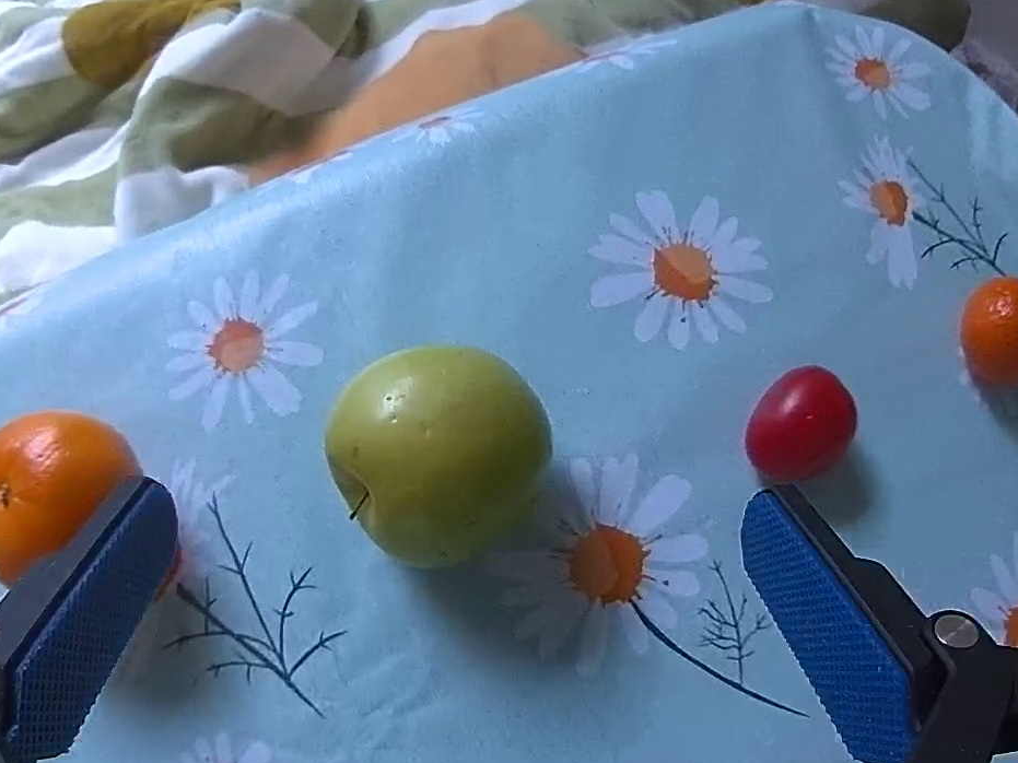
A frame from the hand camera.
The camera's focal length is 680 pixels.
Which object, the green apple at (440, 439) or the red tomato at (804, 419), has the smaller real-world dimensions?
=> red tomato
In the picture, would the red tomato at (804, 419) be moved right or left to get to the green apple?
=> left
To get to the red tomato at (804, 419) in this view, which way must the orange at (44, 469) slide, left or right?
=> right
